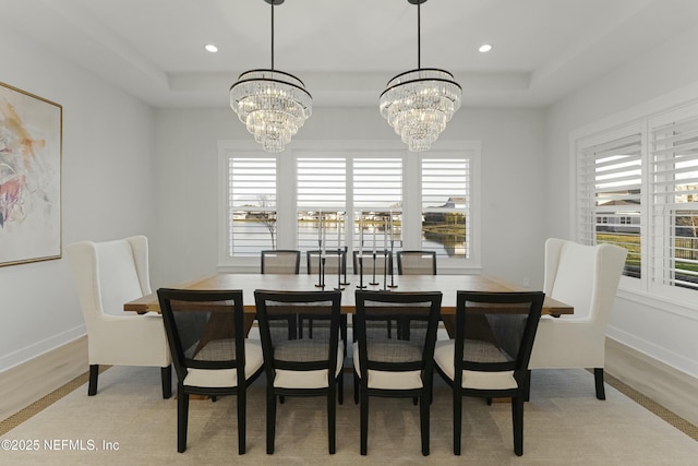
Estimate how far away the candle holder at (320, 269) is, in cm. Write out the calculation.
Opposite edges: (323, 250), (319, 288)
Real size ≈ 29.5 cm
Size in pixels = √((323 - 319)² + (288 - 250)²) = 38 px
Focal length ≈ 360 px
Depth = focal length · real size / size in pixels = 360 · 29.5 / 38 = 279.5 cm
